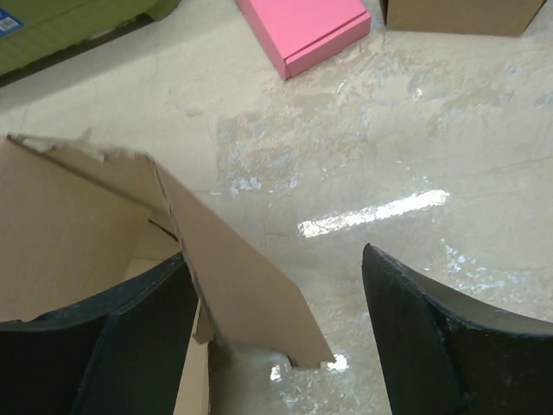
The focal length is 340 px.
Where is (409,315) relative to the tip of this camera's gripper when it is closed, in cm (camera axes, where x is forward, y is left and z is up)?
(-5.6, -3.6, -1.0)

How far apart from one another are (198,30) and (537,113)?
0.32m

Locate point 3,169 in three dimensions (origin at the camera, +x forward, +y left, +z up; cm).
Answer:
(13.6, 11.4, 1.8)

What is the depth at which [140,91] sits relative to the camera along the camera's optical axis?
0.35 metres

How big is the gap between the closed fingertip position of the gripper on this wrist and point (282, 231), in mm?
145

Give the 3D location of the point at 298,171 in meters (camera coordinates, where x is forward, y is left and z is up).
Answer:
(0.300, -0.013, 0.036)

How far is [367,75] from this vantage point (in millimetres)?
299

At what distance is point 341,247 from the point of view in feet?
0.92

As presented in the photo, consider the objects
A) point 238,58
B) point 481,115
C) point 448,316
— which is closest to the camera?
point 448,316

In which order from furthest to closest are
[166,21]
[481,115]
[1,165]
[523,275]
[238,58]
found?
[166,21]
[238,58]
[481,115]
[523,275]
[1,165]

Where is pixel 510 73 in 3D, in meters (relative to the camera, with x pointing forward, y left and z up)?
(0.271, -0.183, 0.112)

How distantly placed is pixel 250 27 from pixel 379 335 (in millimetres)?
320

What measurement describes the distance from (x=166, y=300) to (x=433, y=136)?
0.824ft

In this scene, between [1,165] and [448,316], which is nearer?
[448,316]

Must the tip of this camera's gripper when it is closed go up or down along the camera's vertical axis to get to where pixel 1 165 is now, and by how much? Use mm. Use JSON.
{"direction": "up", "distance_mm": 37}

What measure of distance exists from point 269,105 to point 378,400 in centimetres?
26.5

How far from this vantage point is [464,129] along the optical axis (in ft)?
0.89

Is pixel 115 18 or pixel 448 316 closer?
pixel 448 316

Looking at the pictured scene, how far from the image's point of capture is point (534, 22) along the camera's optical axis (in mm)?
273

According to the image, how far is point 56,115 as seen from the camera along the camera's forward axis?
37.8cm

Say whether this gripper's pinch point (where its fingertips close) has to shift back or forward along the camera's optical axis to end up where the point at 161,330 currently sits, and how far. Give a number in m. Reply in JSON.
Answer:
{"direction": "back", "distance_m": 0.048}

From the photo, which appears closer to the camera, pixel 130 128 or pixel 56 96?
pixel 130 128

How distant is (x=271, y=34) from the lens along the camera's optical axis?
0.980 feet

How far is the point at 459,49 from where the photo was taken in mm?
284

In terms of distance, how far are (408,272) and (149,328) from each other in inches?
3.14

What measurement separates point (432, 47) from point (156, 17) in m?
0.28

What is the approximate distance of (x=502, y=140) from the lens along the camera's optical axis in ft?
0.87
